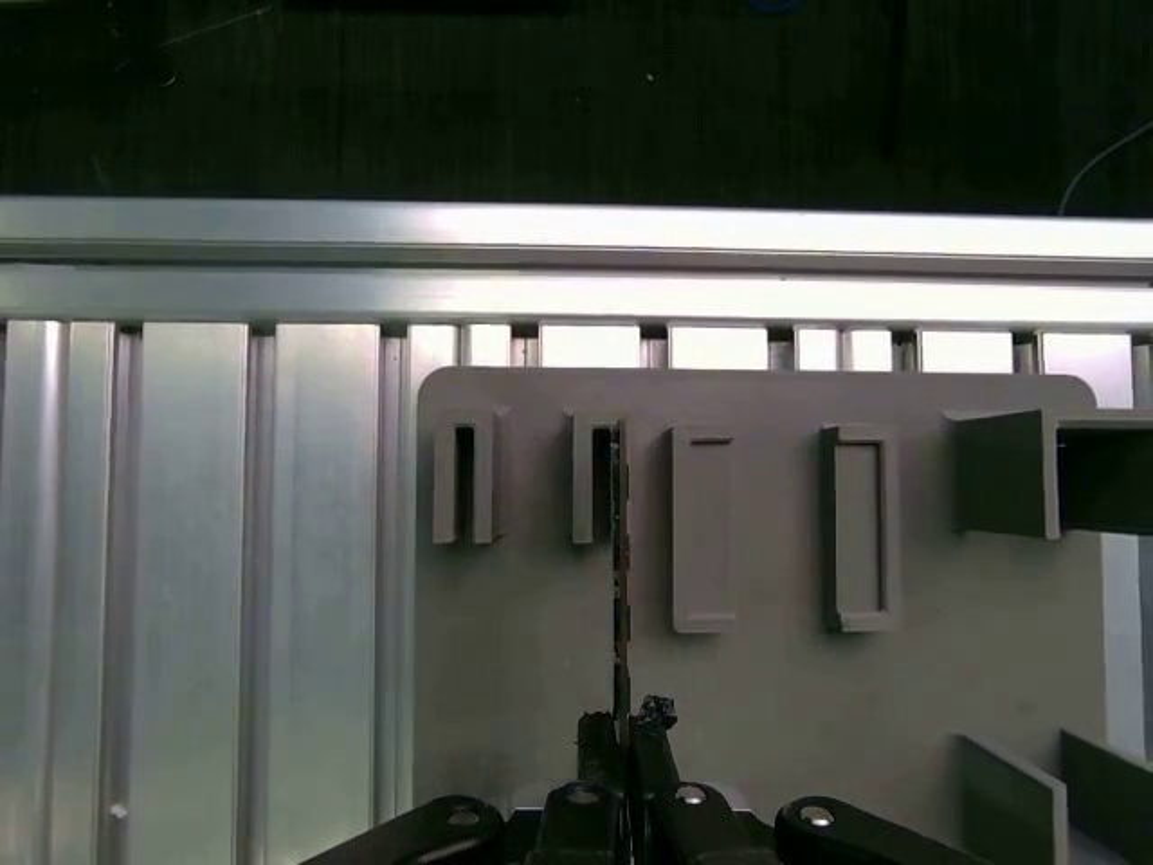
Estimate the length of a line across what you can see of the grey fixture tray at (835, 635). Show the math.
Physical size ≈ 20.7 cm
Edges: (416, 554), (1101, 626)
Apparent size = √((1101 − 416)² + (626 − 554)²) = 689 px
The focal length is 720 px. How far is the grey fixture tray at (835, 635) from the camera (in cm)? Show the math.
Depth = focal length × physical size / apparent size = 720 × 20.7 / 689 = 21.6 cm
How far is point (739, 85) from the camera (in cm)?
106.6
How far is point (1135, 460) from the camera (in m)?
0.188
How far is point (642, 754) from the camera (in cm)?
14.1
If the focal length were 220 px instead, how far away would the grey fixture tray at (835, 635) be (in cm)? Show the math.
Depth = focal length × physical size / apparent size = 220 × 20.7 / 689 = 6.6 cm
